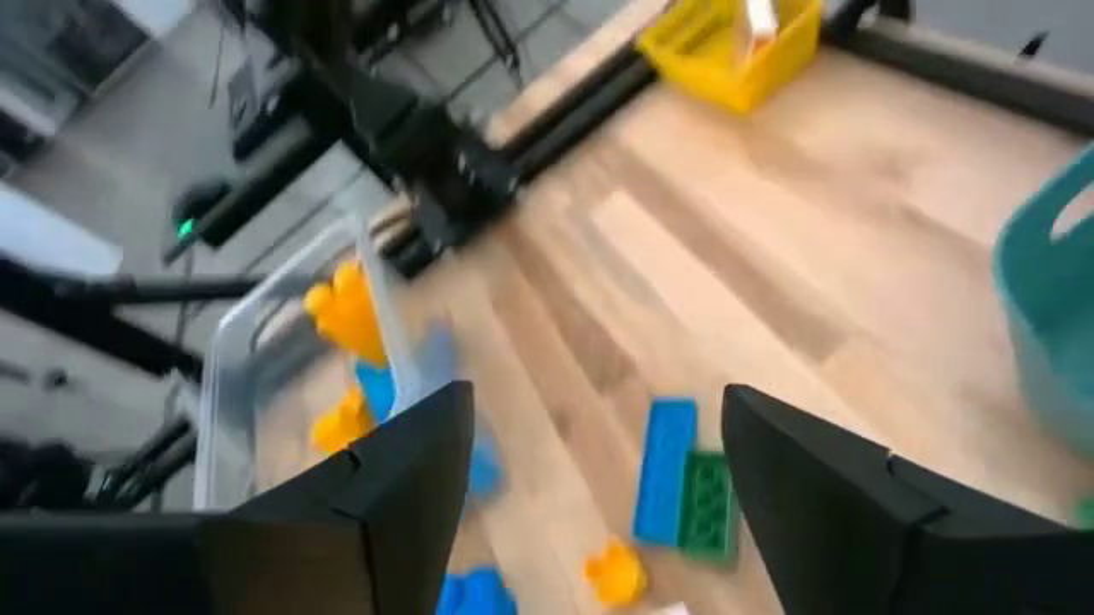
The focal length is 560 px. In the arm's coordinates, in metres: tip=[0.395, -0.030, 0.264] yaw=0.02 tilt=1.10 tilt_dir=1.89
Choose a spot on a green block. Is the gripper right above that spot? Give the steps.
Green block: pixel (705, 538)
Where the gripper would land: below the image
Offset right in the image ~ -0.050 m
Offset up in the image ~ 0.042 m
Image right, in the arm's axes = (cos(yaw), sin(yaw)) = (cos(0.02), sin(0.02)) = (1.000, 0.020)
Image up, in the arm's axes = (-sin(yaw), cos(yaw)) = (-0.020, 1.000)
Move = offset right * image right + offset up * image up = -0.050 * (1.000, 0.020) + 0.042 * (-0.020, 1.000) = (-0.051, 0.041) m
New position = tip + move = (0.395, -0.030) + (-0.051, 0.041) = (0.344, 0.011) m
Length of the move = sqrt((-0.051)**2 + 0.041**2) = 0.065 m
Lined up (within 0.02 m)? 0.065 >= 0.02, so no
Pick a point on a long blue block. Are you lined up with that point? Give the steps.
Long blue block: pixel (674, 410)
Where the gripper would land: below the image
Offset right in the image ~ -0.060 m
Offset up in the image ~ 0.133 m
Image right, in the arm's axes = (cos(yaw), sin(yaw)) = (cos(0.02), sin(0.02)) = (1.000, 0.020)
Image up, in the arm's axes = (-sin(yaw), cos(yaw)) = (-0.020, 1.000)
Move = offset right * image right + offset up * image up = -0.060 * (1.000, 0.020) + 0.133 * (-0.020, 1.000) = (-0.063, 0.132) m
New position = tip + move = (0.395, -0.030) + (-0.063, 0.132) = (0.332, 0.102) m
Length of the move = sqrt((-0.063)**2 + 0.132**2) = 0.146 m
Lined up (within 0.02 m)? 0.146 >= 0.02, so no
